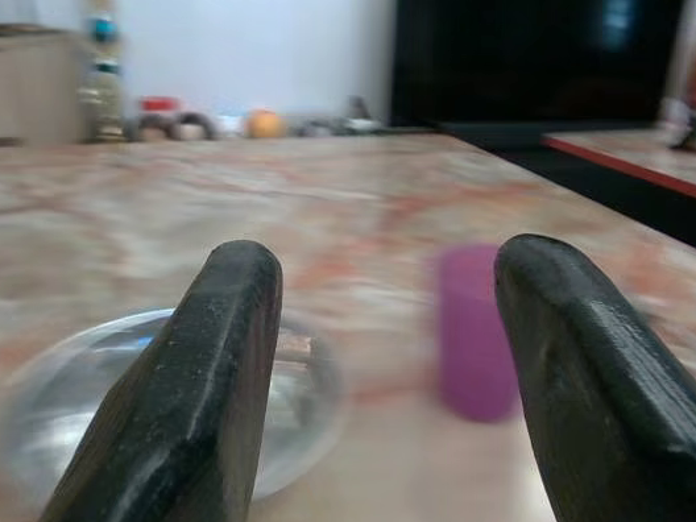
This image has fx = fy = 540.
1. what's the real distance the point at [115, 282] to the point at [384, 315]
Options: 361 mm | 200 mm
200 mm
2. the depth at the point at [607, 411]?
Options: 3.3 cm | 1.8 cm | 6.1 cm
6.1 cm
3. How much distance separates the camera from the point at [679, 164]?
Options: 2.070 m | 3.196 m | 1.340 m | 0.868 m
0.868 m
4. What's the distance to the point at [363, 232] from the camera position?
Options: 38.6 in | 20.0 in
20.0 in
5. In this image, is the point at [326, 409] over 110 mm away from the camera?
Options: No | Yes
Yes
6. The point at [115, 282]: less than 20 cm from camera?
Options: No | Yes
No
